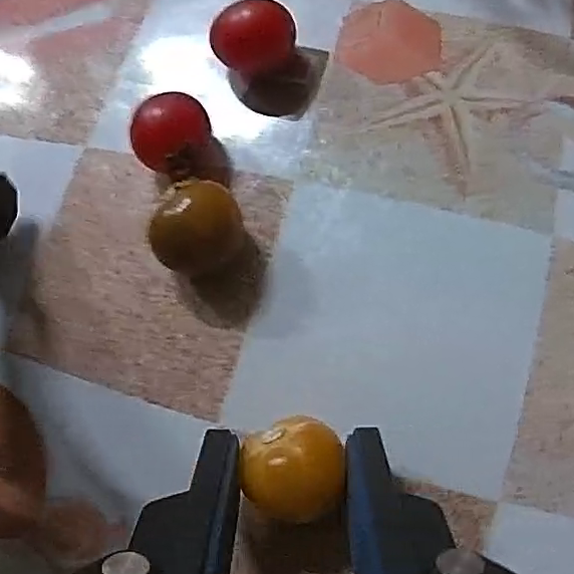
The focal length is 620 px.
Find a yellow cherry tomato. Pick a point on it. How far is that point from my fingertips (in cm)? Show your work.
Where the fingertips would meet: at (293, 465), depth ≈ 12.9 cm
Yellow cherry tomato: at (294, 463), depth ≈ 11.3 cm
Ahead = object depth - fingertip depth = 11.3 - 12.9 = -1.6 cm
Right of the fingertips ≈ 0.0 cm
Down from the fingertips ≈ -0.5 cm
Total distance = √(ahead² + right² + down²) = √((-1.6)² + 0.0² + (-0.5)²) = 1.7 cm
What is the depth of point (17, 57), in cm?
19.3
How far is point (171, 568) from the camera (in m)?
0.076
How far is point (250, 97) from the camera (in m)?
0.167
